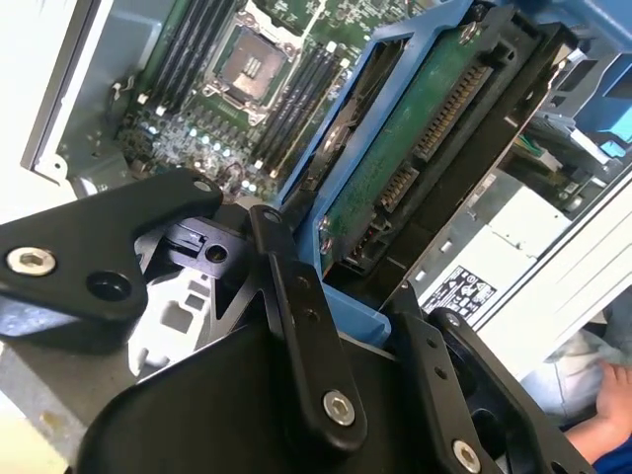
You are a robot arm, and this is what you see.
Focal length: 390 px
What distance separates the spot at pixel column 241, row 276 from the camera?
Close to 11.2 centimeters.
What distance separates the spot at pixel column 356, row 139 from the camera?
Close to 14.5 centimeters.
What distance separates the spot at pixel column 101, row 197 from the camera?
Close to 8.2 centimeters.
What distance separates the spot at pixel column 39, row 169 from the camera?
Close to 30.5 centimeters.
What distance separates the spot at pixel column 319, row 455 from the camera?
Close to 6.1 centimeters.
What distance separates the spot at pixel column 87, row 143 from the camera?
Close to 36.5 centimeters.
